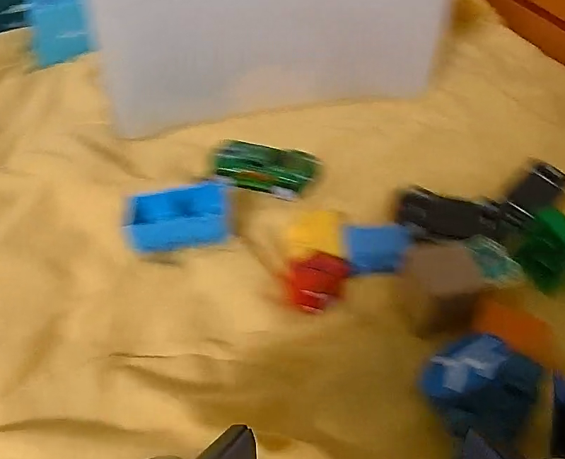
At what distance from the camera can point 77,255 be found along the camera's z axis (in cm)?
26.5

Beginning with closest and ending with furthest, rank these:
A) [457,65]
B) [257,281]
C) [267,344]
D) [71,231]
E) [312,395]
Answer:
1. [312,395]
2. [267,344]
3. [257,281]
4. [71,231]
5. [457,65]

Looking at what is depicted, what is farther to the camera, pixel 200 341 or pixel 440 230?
pixel 440 230

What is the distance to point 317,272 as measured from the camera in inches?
9.16

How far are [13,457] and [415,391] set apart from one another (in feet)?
0.548

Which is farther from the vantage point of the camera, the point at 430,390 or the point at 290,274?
the point at 290,274

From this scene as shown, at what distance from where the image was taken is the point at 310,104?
1.236ft

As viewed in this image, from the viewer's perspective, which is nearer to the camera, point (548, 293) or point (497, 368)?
point (497, 368)

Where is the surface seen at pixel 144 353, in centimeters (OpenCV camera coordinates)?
(-6.1, 5.2, 22.0)

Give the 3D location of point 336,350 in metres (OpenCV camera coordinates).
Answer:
(0.023, 0.051, 0.220)

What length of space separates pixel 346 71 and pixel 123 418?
0.275 metres

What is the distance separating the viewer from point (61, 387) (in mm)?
204

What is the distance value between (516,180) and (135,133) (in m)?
0.251

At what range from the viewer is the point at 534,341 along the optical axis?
0.674 feet

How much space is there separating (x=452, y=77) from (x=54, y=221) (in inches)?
13.01

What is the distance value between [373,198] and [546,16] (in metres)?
0.363

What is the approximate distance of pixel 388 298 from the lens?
0.790ft

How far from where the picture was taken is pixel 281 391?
20.5 cm

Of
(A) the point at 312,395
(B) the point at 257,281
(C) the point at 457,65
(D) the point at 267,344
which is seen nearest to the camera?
(A) the point at 312,395

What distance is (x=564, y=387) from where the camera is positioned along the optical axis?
167 mm

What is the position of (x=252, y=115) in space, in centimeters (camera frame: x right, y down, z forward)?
(-2.3, -8.1, 36.8)

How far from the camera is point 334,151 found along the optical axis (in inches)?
13.05

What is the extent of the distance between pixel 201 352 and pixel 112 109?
20.0cm
